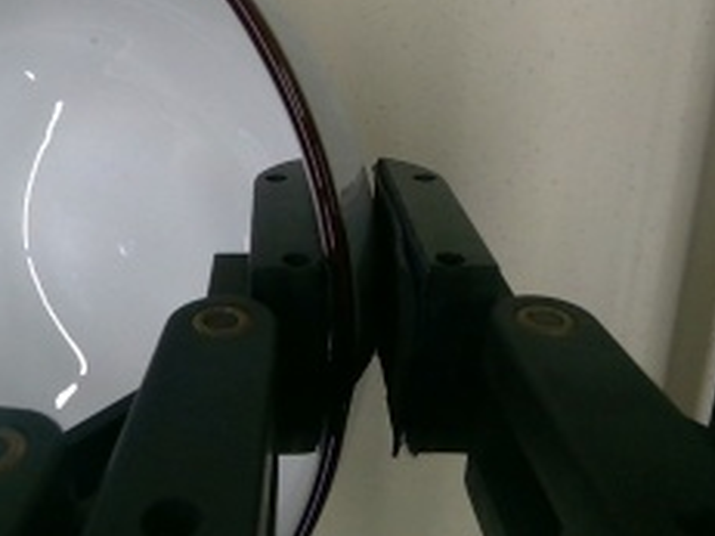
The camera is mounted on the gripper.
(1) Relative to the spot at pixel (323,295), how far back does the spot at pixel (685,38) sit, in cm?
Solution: 5.4 centimetres
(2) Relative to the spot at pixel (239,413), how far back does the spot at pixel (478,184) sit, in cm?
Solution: 8.5 centimetres
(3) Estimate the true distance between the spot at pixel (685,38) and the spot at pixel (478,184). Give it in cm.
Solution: 4.8 centimetres
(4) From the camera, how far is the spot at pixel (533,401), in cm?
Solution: 6.6 centimetres
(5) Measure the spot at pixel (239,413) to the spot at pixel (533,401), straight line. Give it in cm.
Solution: 2.8 centimetres
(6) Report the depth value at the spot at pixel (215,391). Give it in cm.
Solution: 6.4 centimetres
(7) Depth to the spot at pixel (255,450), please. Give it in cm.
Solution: 5.7 centimetres
